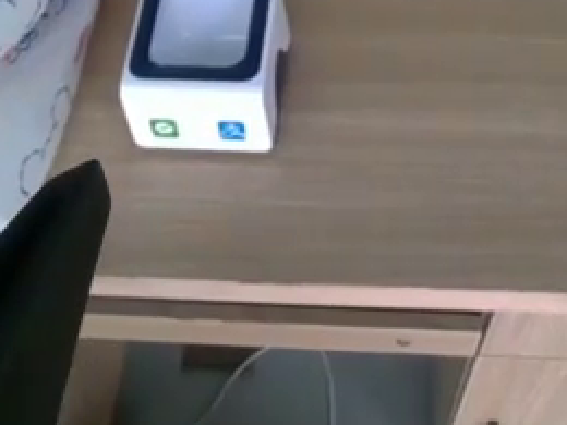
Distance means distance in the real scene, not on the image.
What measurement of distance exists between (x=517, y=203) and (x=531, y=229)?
19 mm

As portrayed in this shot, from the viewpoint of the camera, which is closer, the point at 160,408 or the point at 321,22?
the point at 321,22

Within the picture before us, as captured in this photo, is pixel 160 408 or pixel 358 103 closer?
pixel 358 103

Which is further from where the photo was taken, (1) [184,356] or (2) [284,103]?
(1) [184,356]

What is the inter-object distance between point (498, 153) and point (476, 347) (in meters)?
0.153

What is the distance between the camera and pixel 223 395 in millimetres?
1070

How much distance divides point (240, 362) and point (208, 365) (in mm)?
50

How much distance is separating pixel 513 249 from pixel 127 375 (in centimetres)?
81.2

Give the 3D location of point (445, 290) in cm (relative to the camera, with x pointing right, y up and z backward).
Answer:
(9.6, -4.6, -41.5)

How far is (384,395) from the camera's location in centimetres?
104.6

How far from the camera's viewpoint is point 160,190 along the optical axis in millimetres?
472

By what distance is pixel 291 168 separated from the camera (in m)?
0.465

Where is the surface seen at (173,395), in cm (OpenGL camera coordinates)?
(-16.3, -27.5, -107.8)

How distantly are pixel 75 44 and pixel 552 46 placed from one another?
0.335 m

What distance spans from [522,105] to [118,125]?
277 mm

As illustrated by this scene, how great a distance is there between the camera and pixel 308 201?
0.452m

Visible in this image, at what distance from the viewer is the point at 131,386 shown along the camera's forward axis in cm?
109.2

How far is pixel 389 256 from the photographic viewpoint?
0.428 m

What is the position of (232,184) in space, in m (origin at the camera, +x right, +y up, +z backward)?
(-0.032, 0.018, -0.467)

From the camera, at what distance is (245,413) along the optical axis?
3.450 feet

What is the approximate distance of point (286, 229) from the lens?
0.446 metres
